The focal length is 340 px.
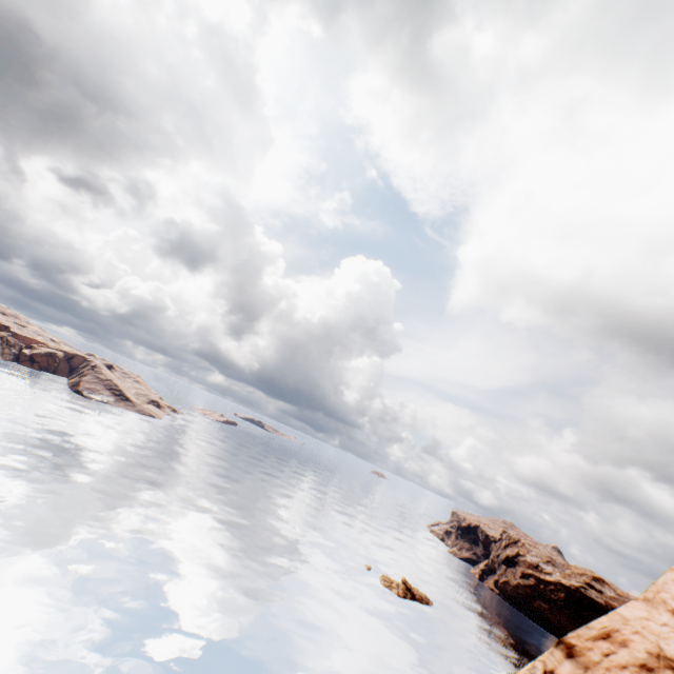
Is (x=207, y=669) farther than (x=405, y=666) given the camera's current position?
No

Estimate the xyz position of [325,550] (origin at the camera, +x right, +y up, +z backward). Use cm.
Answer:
(-221, -4260, -6731)

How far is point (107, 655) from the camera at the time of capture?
25.9 m

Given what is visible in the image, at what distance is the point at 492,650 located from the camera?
54.9 meters

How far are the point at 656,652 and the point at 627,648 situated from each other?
8.00 feet

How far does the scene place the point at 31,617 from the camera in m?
26.3

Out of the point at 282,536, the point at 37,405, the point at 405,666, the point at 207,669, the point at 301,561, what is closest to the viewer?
the point at 207,669

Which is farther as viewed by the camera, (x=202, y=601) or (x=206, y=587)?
(x=206, y=587)

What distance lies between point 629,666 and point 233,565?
149 ft

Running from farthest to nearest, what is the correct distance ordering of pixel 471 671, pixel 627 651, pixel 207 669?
1. pixel 471 671
2. pixel 627 651
3. pixel 207 669

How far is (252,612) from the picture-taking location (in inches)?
1511

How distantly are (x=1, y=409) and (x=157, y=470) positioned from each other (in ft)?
107

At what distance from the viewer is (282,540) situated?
62750 millimetres

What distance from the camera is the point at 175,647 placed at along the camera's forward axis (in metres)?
29.3

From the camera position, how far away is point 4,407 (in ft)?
229

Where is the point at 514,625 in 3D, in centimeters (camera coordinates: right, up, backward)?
(3748, -6084, -7119)

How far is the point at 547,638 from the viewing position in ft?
235

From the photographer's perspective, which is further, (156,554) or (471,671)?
(471,671)

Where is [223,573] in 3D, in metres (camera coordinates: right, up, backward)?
(-14.68, -30.65, -43.69)

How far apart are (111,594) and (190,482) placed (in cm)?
4203

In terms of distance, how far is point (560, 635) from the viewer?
73812 mm

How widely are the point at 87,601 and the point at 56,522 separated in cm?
1414

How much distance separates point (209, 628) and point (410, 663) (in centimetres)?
2593
